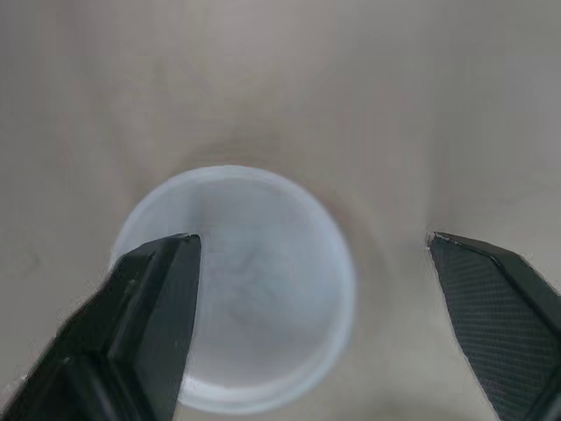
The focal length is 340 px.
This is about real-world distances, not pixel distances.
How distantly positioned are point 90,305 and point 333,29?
9.2 cm

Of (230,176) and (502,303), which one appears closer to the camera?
(502,303)

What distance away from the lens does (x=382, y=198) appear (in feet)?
0.316

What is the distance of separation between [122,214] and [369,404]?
0.087 metres

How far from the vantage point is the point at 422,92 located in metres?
0.096

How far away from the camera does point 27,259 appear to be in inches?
4.02

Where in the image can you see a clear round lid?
[236, 289]

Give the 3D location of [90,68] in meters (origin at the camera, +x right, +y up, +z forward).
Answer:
(-0.058, 0.043, 0.102)

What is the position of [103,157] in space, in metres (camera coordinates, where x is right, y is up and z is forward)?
(-0.053, 0.016, 0.101)

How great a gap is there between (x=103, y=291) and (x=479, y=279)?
0.078 meters

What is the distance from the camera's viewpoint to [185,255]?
8.4 centimetres

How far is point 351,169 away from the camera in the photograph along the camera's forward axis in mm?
97

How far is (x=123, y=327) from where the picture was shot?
5.6 centimetres

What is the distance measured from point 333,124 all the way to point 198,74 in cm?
4.2

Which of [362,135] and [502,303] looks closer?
[502,303]

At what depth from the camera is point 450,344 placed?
9.3 centimetres

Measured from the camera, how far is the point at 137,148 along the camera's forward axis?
0.330ft
